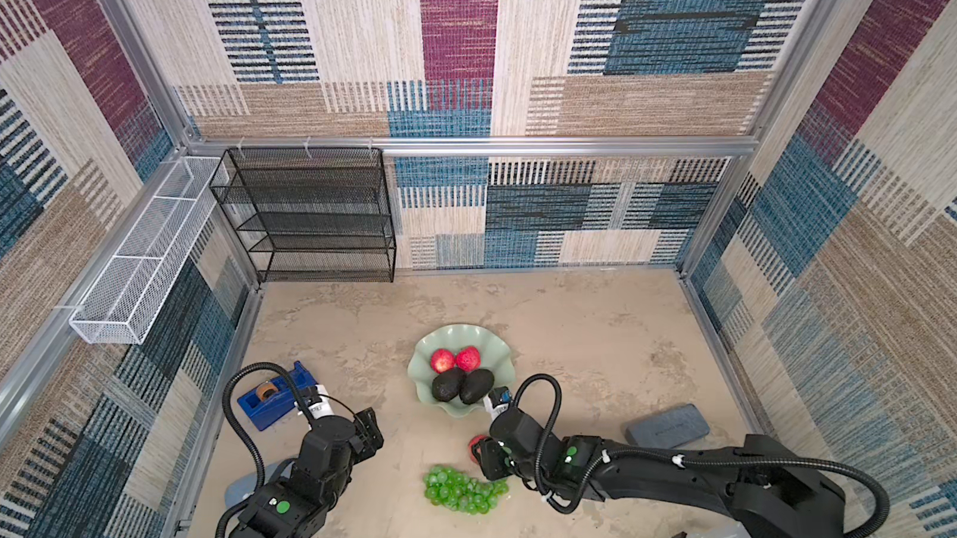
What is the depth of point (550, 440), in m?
0.66
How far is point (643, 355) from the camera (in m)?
1.07
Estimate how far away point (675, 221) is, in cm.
116.5
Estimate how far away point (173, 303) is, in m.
0.92
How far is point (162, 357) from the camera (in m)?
0.88
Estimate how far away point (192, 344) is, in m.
0.98
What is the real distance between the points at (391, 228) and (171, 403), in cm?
60.5
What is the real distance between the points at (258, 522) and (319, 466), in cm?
9.1
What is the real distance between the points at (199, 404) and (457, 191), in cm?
76.6
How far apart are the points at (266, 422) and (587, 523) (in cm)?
66.7
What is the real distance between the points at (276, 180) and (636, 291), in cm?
94.2
